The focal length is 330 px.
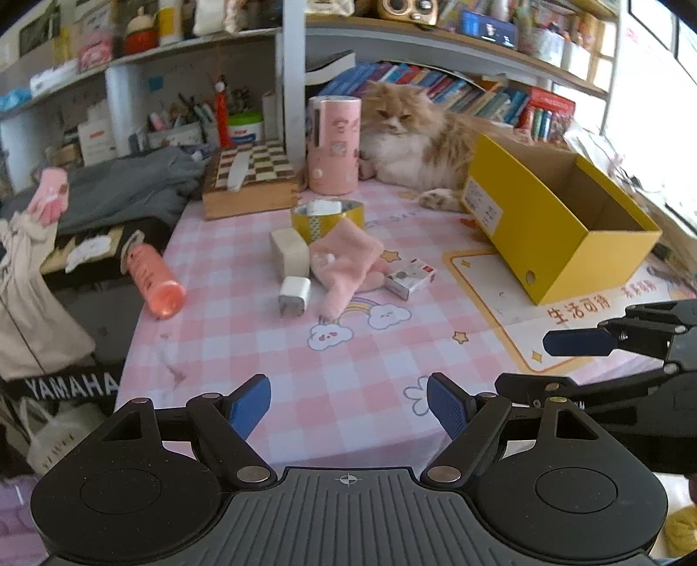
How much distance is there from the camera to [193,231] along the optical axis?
0.430m

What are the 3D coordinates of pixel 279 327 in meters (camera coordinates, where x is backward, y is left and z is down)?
(-0.302, 0.068, 0.026)

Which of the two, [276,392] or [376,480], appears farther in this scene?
[276,392]

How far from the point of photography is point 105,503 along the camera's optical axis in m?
0.040

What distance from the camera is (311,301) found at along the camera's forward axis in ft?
1.082

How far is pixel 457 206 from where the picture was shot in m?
0.498

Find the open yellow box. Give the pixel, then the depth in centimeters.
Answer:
(562, 226), 28.3 centimeters

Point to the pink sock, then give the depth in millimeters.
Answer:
(344,265), 331 millimeters

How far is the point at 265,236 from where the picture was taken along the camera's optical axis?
1.382ft

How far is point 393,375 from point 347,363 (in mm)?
40

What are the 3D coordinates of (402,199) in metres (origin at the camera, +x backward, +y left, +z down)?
(-0.529, -0.088, -0.170)

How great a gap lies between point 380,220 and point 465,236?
0.127 metres

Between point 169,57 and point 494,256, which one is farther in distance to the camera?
point 169,57

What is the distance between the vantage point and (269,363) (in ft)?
0.884

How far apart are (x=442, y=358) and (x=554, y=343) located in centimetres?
10.8

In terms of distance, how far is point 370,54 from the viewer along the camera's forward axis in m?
0.705

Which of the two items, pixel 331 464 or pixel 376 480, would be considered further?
pixel 331 464

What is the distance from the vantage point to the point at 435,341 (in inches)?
11.66

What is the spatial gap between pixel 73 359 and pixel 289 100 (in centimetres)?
65.0
